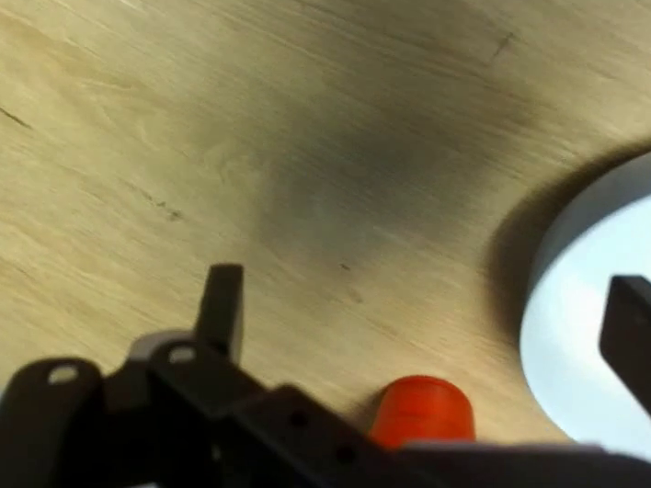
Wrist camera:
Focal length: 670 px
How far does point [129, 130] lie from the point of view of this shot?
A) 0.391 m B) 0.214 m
A
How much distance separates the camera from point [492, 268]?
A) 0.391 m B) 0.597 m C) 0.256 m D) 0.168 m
A
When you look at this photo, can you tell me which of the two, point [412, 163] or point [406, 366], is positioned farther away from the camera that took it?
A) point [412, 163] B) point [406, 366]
B
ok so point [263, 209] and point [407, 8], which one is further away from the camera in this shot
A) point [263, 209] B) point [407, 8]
A
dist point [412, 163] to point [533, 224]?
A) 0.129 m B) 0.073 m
B
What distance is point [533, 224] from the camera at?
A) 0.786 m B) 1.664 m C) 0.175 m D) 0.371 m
D
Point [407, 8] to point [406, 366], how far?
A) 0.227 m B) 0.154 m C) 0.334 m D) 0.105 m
A
